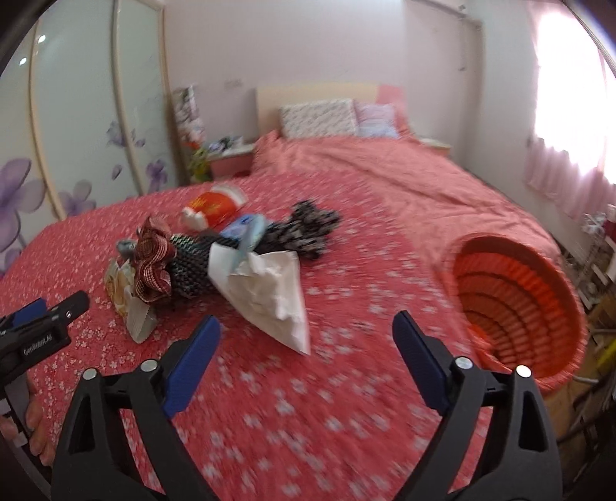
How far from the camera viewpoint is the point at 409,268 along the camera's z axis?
0.26m

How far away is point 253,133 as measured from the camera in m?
2.06

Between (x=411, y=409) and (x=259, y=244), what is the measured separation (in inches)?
8.42

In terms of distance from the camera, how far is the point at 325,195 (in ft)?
1.38

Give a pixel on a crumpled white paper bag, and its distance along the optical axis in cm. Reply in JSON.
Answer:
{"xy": [270, 297], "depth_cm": 18.2}

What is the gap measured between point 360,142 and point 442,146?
1.00 metres

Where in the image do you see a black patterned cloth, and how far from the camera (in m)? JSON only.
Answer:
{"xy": [305, 227], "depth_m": 0.273}

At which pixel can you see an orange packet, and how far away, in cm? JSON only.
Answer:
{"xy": [214, 204], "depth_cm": 34.0}

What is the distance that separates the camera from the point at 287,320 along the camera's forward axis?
17.8 centimetres

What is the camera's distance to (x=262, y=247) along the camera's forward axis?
25.1cm

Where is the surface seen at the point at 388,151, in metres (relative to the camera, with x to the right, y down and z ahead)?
(0.607, -0.745, 1.586)

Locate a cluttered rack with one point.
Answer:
(596,247)

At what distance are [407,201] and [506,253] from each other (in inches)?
27.02

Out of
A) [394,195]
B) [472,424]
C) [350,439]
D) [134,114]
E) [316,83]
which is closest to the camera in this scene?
[472,424]

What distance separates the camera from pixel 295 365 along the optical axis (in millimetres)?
180

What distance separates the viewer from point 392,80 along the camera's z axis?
73.19 inches

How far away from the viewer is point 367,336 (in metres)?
0.20

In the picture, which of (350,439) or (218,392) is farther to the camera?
(218,392)

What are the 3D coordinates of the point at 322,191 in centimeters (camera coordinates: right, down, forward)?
(2.8, -11.3, 43.9)

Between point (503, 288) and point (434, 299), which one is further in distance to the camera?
point (503, 288)

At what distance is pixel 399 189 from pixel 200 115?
195.5 cm

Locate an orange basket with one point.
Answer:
(516, 301)
